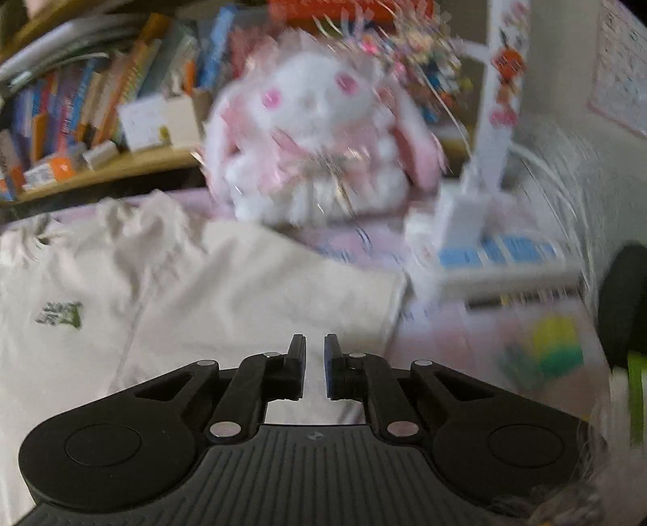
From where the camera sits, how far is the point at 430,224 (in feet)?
0.752

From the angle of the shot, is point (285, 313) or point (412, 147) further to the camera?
point (412, 147)

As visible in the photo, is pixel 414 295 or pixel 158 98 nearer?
pixel 414 295

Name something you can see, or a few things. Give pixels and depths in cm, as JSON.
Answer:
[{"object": "cream cotton T-shirt", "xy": [227, 279], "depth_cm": 23.7}]

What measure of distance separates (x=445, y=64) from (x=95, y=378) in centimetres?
45.3

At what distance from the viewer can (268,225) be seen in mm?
255

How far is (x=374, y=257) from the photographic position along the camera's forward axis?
9.64 inches

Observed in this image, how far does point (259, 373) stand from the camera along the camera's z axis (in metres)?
0.082

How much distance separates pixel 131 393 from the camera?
0.205 feet

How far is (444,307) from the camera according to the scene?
0.205 m

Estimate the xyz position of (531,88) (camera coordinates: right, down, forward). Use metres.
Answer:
(0.474, -0.393, 0.440)

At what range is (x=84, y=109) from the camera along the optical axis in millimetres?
335

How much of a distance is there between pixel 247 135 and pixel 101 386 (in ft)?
0.756

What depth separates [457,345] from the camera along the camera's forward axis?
0.183m

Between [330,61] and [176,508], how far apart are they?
0.265 meters

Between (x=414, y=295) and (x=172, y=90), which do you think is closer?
(x=414, y=295)

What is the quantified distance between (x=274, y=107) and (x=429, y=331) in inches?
7.98

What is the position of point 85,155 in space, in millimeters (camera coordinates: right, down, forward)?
(-358, -176, 350)
